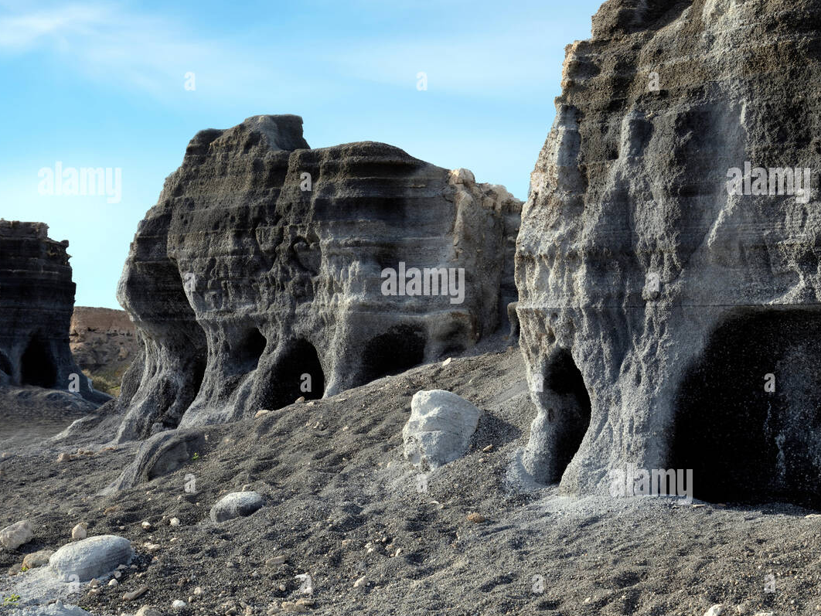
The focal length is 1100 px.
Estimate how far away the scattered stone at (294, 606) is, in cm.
725.2
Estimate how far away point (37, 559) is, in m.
9.305
